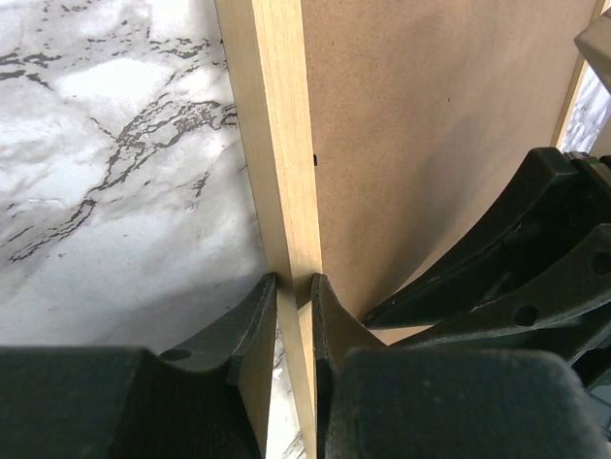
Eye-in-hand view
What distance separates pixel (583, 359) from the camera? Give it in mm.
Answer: ~164 millimeters
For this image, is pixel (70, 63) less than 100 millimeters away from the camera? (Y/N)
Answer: Y
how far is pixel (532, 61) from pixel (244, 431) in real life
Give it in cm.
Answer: ~28.6 centimeters
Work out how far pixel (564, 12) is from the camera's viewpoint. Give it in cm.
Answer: ~25.6 centimeters
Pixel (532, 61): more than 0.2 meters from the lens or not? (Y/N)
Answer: Y
